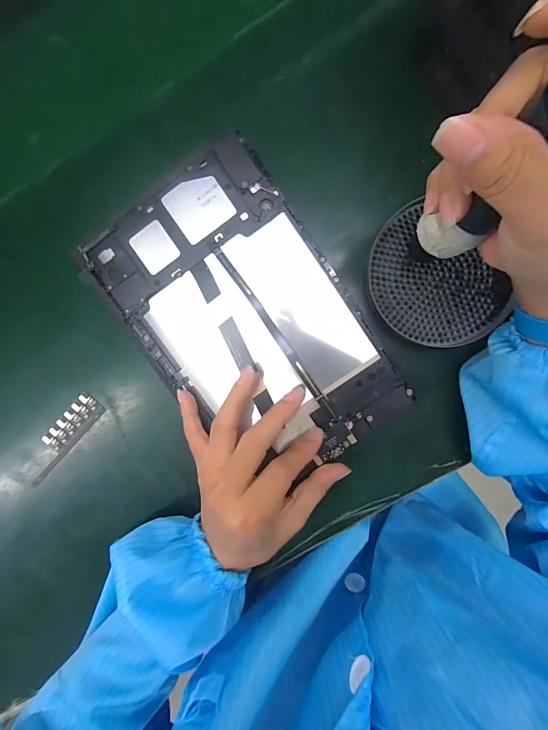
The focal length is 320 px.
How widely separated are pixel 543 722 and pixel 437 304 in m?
0.24

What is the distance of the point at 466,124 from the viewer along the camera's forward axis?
0.12m

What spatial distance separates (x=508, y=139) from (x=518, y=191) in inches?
0.71

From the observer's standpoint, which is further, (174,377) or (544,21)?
(174,377)

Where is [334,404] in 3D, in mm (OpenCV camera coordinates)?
(47, 30, 246)

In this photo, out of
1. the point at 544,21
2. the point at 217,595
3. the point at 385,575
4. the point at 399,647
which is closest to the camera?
the point at 544,21

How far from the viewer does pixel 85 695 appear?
225 mm

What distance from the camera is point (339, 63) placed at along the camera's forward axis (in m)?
0.25

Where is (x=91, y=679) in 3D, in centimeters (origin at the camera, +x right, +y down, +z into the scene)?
(-13.1, 22.6, 22.9)

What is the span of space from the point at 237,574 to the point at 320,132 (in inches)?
13.45

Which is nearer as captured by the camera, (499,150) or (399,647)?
(499,150)

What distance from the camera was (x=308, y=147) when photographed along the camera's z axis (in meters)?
0.25

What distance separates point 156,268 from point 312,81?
0.629 feet

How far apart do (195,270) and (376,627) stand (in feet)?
0.93

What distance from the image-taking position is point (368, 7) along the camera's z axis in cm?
24.3

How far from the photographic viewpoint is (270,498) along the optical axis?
0.20 m

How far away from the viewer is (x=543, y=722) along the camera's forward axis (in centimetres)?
15.2

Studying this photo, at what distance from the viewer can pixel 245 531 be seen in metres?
0.19

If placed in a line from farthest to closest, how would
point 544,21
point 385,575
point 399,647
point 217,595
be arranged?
point 385,575 → point 217,595 → point 399,647 → point 544,21

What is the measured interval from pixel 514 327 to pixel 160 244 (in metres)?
0.25

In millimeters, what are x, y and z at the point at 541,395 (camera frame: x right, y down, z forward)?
(163, 18, 195)

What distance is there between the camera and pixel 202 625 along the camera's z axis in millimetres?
222

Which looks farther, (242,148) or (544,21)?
(242,148)
